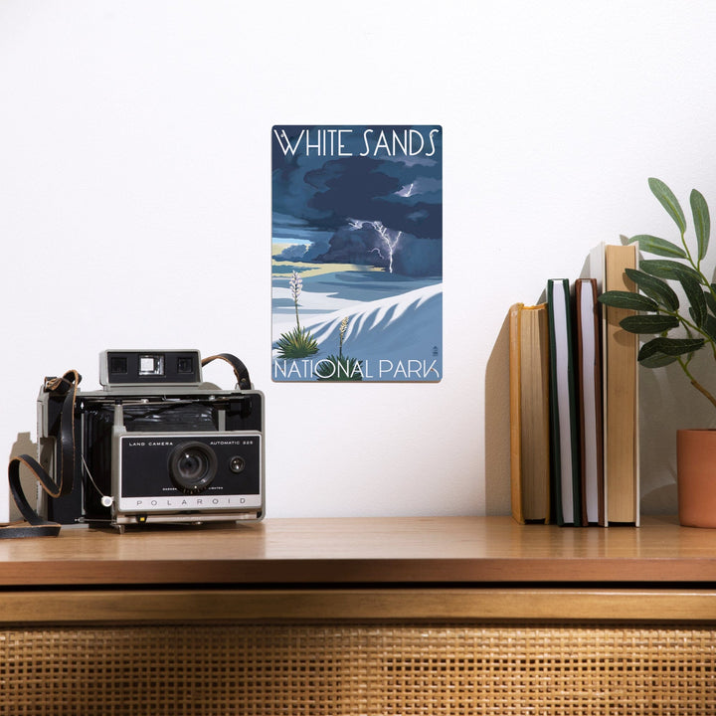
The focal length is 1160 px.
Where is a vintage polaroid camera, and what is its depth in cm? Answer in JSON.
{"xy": [155, 444], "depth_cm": 95.1}
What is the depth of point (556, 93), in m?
1.101
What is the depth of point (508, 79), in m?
1.100
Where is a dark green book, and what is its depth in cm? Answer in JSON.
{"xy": [563, 406], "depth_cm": 100.2}
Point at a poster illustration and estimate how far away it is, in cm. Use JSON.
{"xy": [357, 253], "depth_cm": 109.5}
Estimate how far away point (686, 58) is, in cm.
110.3
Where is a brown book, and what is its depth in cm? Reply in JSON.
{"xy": [621, 394], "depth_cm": 98.6}
